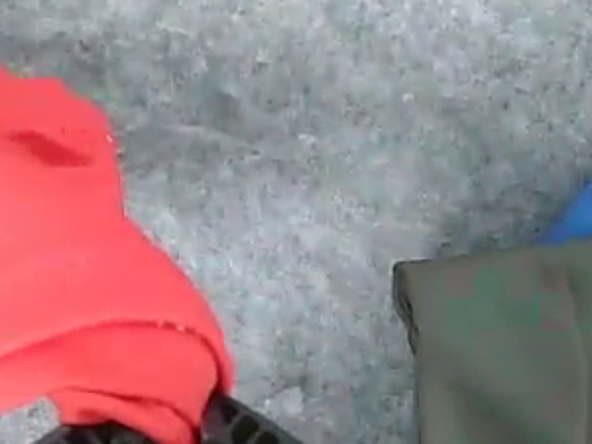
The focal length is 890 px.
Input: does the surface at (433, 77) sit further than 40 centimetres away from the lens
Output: No.
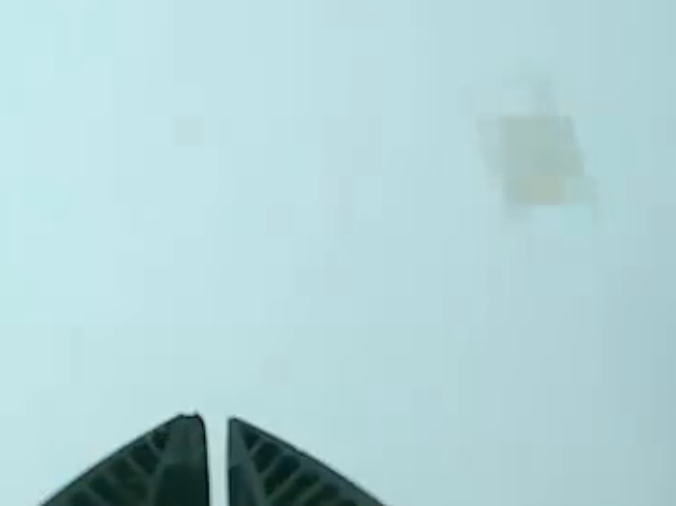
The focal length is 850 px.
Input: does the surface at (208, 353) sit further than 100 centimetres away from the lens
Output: No.
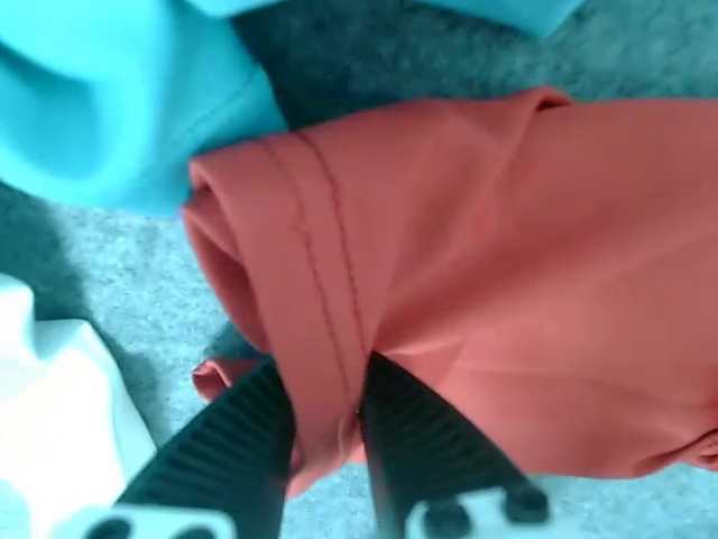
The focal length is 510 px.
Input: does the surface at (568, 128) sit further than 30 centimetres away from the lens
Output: No.
